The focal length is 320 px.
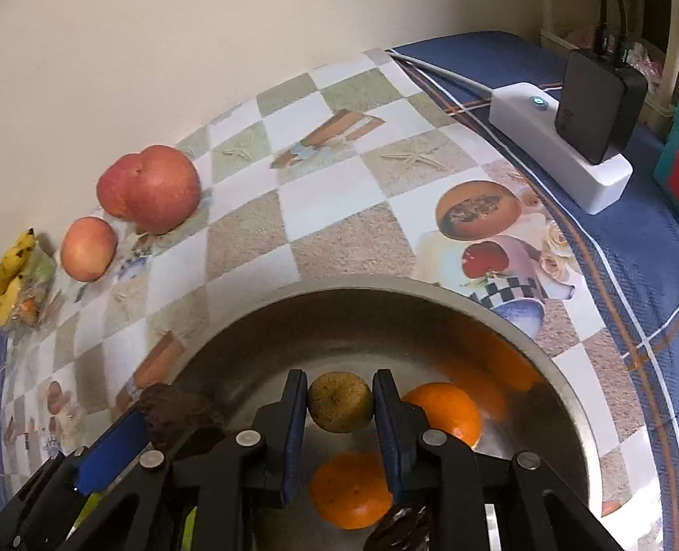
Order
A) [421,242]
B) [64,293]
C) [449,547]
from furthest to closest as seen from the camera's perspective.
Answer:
[64,293]
[421,242]
[449,547]

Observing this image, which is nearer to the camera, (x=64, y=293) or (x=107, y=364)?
(x=107, y=364)

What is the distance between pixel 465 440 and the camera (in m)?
0.10

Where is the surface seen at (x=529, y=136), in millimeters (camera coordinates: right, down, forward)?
(133, -101, 178)

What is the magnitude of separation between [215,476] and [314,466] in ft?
0.32

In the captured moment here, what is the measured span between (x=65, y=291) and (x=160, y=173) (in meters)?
0.26

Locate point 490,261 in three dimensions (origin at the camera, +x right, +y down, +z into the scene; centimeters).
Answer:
(8.1, -0.8, 15.5)

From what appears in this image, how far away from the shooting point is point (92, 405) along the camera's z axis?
20.3 cm

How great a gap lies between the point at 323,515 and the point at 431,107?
11.64 inches

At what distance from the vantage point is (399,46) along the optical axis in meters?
0.32

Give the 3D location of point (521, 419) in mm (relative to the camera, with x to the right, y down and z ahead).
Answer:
(81, 62, 113)

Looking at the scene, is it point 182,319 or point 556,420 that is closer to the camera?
point 556,420

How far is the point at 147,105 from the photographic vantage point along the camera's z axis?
11.55 inches

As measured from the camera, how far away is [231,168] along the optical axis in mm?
282

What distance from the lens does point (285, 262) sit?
0.632 ft

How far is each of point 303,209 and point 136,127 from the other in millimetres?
294

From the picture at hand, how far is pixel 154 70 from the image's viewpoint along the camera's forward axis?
261 mm

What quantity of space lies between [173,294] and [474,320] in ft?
0.67

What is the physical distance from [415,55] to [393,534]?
1.363 feet

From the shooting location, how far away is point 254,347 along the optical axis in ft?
0.53

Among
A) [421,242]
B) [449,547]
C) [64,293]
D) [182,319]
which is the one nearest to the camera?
[449,547]

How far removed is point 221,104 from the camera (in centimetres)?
33.0

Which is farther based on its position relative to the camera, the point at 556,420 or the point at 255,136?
the point at 255,136
